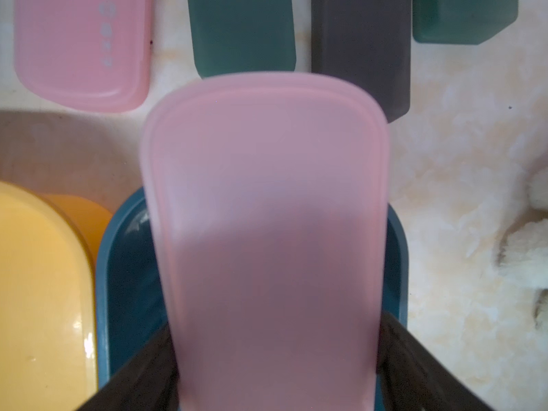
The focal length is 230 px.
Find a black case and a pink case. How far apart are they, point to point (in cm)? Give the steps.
Black case: at (360, 30), depth ≈ 17.2 cm
Pink case: at (81, 41), depth ≈ 15.5 cm
Offset in the image plane ≈ 19.5 cm
Depth offset = 17.2 - 15.5 = 1.7 cm
Straight-line distance = √(offset in the image plane² + depth offset²) = √(19.5² + 1.7²) = 19.6 cm
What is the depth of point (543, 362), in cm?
23.5
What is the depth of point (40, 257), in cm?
16.7
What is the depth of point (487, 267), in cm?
22.0
